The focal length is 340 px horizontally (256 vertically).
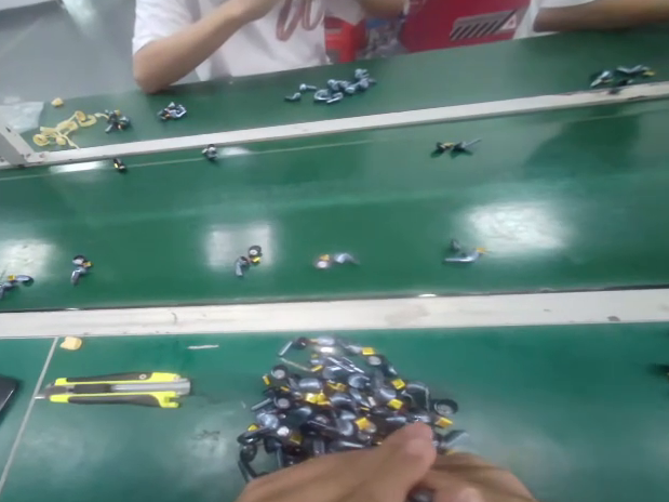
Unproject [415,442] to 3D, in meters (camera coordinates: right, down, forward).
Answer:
(0.035, 0.110, 0.150)

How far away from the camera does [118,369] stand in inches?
10.72

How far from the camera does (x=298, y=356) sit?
0.309 meters

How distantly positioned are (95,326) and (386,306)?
0.315 m

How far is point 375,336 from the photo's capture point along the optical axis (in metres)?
0.332

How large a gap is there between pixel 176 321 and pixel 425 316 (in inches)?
9.89

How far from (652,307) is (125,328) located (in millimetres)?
518

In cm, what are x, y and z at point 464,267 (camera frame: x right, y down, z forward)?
(61.4, 12.8, 196.5)

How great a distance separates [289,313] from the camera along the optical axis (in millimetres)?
343

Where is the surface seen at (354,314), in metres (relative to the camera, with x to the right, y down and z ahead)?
(0.019, 0.085, 0.353)

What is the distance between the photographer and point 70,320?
0.303m

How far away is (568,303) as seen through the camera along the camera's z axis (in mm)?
402

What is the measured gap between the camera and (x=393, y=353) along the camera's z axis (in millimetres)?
319

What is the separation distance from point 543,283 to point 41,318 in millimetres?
2141

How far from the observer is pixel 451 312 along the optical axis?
37.0cm

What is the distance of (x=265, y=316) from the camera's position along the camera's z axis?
33.7 centimetres

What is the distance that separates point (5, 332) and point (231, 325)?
0.895ft

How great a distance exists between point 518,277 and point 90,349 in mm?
1991
